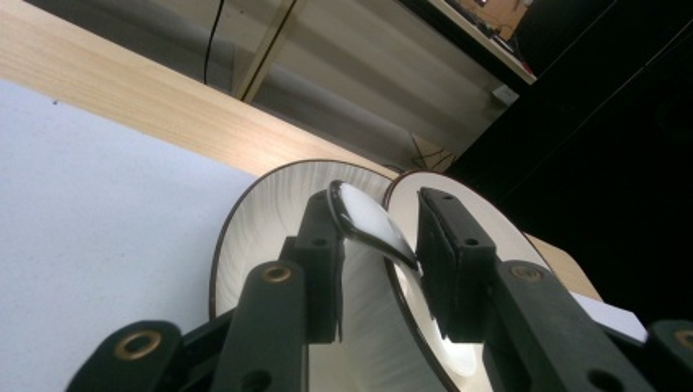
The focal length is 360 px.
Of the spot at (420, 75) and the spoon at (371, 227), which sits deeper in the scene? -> The spot at (420, 75).
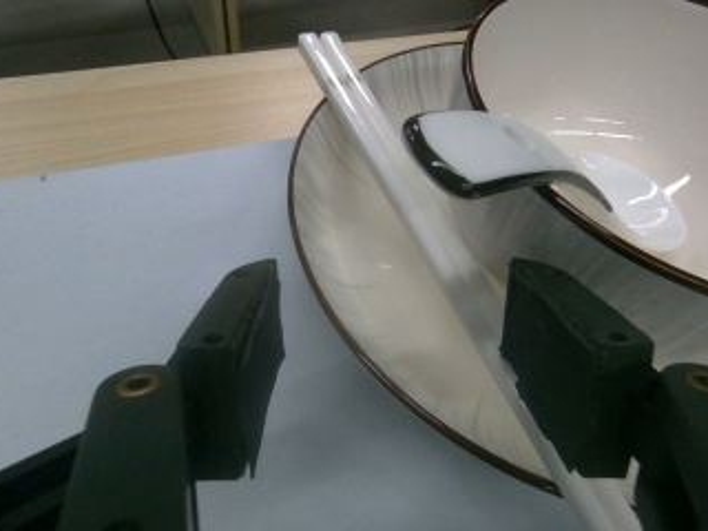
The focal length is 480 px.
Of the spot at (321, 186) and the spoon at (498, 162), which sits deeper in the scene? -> The spot at (321, 186).
